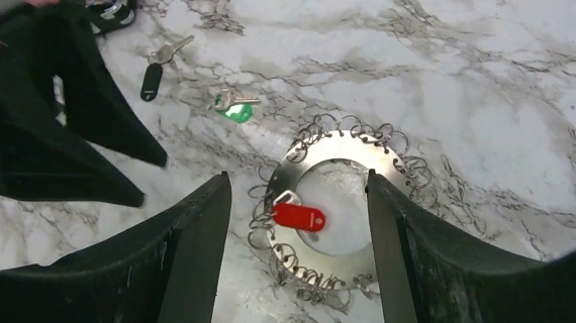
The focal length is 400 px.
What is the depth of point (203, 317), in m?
0.111
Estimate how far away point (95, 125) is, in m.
0.270
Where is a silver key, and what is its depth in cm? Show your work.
Position in the image: (167, 51)
Endpoints: (155, 62), (189, 35)
Size in pixels = √((189 - 155)² + (62 - 35)²) = 43 px
Physical size ≈ 5.3 cm
Distance from the camera = focal length × physical size / size in pixels = 400 × 5.3 / 43 = 49.3 cm
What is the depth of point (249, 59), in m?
0.439
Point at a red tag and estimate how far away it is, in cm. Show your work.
Position in the image: (302, 218)
Endpoints: (273, 213), (325, 222)
Size in pixels = √((325 - 273)² + (222 - 213)²) = 53 px
Physical size ≈ 4.9 cm
Distance from the camera = focal length × physical size / size in pixels = 400 × 4.9 / 53 = 37.0 cm
